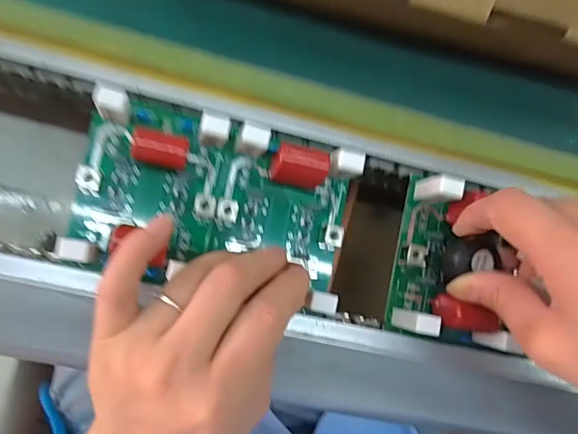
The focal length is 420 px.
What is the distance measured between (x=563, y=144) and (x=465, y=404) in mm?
164

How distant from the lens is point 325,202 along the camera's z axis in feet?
0.801

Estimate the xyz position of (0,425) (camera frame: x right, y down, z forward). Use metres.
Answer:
(-0.290, 0.209, 0.371)

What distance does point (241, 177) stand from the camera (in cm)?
23.2

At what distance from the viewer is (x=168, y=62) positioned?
8.35 inches

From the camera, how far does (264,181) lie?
23.4cm

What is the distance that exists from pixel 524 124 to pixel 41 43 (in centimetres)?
27.7

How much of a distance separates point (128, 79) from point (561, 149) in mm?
255

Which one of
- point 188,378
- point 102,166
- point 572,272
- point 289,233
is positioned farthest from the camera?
point 289,233

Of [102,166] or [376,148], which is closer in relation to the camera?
[102,166]

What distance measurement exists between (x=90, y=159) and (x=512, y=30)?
0.221 metres

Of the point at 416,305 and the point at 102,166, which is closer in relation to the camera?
the point at 102,166

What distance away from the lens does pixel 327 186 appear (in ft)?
0.807

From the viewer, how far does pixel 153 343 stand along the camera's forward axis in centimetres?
15.5

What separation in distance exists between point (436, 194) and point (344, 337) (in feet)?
0.303

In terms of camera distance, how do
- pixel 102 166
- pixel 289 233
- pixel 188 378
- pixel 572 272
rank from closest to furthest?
pixel 188 378
pixel 572 272
pixel 102 166
pixel 289 233

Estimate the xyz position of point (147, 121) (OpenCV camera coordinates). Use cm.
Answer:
(-7.7, -5.1, 21.7)

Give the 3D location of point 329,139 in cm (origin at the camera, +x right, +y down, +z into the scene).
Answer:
(2.0, -4.3, 24.3)

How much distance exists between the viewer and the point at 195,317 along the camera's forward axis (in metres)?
0.159

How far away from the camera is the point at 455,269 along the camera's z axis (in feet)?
0.798

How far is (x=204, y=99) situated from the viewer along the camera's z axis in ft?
0.729

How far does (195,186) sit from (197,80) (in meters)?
0.056

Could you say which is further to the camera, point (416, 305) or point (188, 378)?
point (416, 305)
